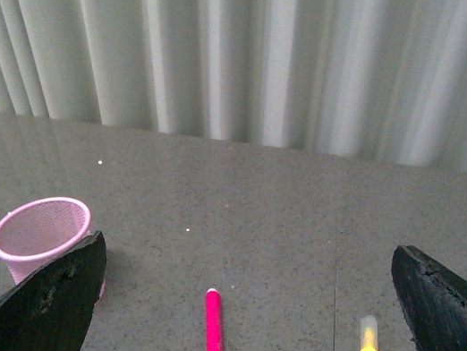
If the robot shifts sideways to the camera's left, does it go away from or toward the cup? toward
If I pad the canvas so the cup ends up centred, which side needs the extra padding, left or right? left
